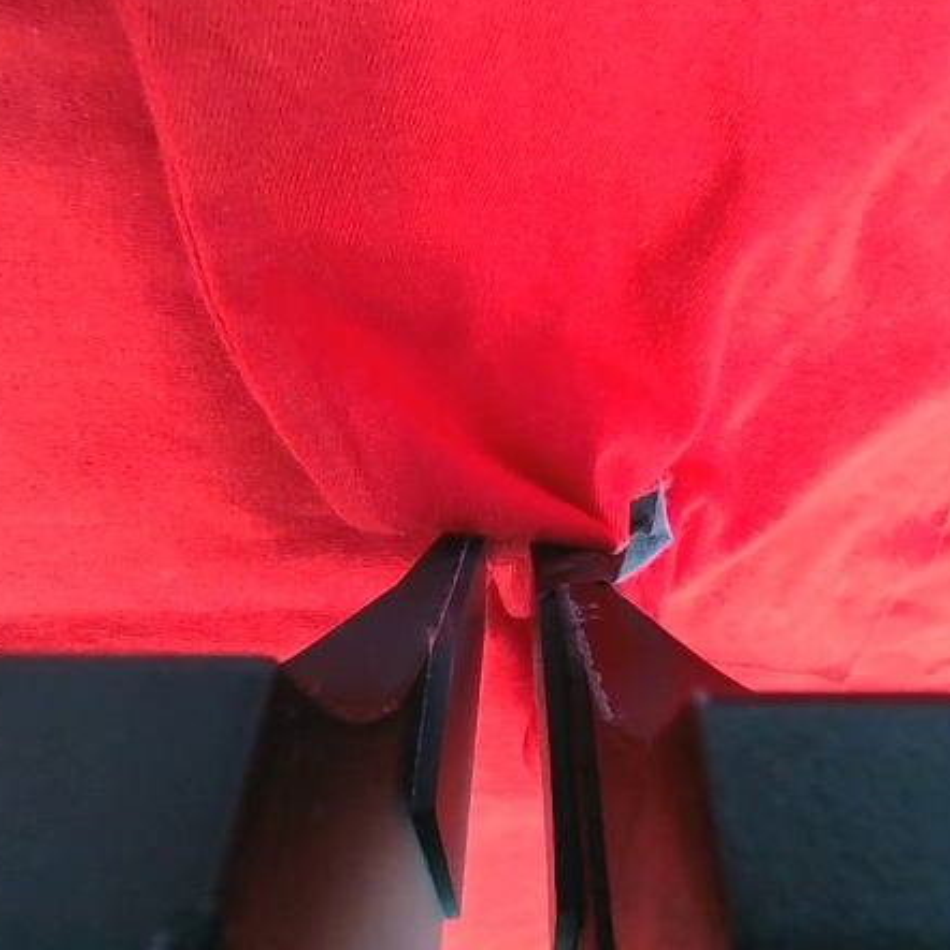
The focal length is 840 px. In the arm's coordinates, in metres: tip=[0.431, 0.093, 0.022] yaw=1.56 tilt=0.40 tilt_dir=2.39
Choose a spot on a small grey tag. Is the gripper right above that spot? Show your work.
Small grey tag: pixel (645, 527)
Going straight down, the gripper lands at: (505, 534)
Offset right in the image ≈ 0.026 m
Offset up in the image ≈ -0.001 m
Image right, in the arm's axes = (cos(yaw), sin(yaw)) = (cos(1.56), sin(1.56)) = (0.011, 1.000)
Image up, in the arm's axes = (-sin(yaw), cos(yaw)) = (-1.000, 0.011)
Move = offset right * image right + offset up * image up = 0.026 * (0.011, 1.000) + (-0.001) * (-1.000, 0.011) = (0.001, 0.026) m
New position = tip + move = (0.431, 0.093) + (0.001, 0.026) = (0.432, 0.119) m
Distance to move = sqrt(0.001^2 + 0.026^2) = 0.026 m
Lined up (within 0.02 m)? 0.026 >= 0.02, so no
